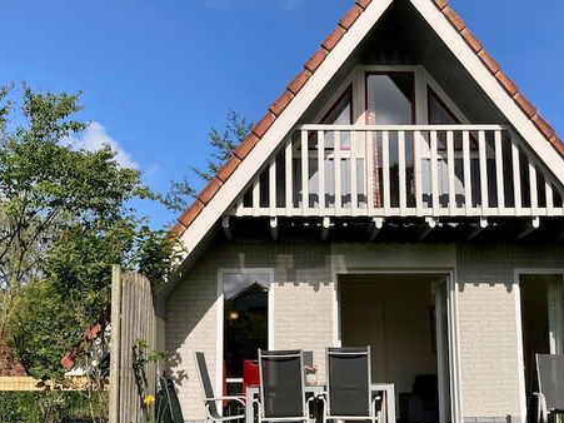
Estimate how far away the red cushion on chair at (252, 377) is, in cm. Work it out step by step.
Opposite edges: (246, 359), (246, 391)
Real size ≈ 37.9 cm
Size in the image = 391 − 359 = 32 px
Focal length ≈ 660 px
Depth = focal length × real size / size in the image = 660 × 37.9 / 32 = 781.7 cm
